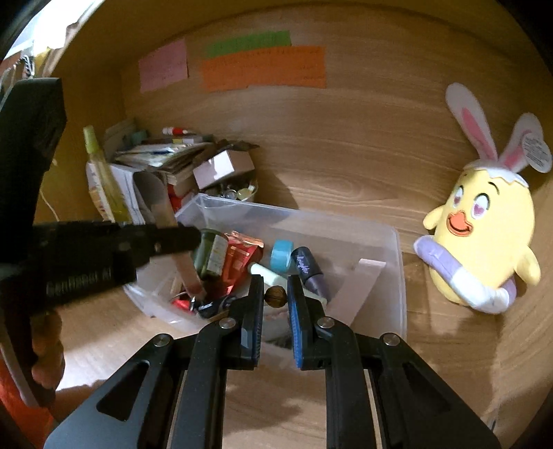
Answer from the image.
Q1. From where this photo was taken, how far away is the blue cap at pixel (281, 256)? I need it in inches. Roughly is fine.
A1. 10 inches

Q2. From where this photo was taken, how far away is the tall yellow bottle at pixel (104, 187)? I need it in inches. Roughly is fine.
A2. 11 inches

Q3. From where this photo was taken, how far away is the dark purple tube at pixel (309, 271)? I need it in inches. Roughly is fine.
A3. 9 inches

